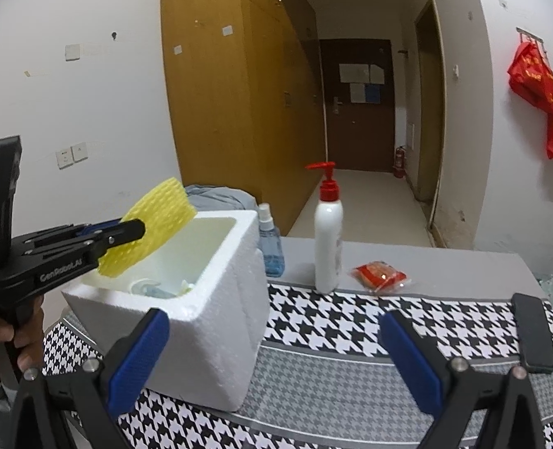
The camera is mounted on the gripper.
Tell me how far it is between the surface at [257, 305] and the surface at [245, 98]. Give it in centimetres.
About 129.1 cm
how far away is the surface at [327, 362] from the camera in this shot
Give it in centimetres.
About 27.5 cm
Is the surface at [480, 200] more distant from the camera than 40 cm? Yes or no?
Yes
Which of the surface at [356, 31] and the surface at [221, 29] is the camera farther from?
The surface at [356, 31]
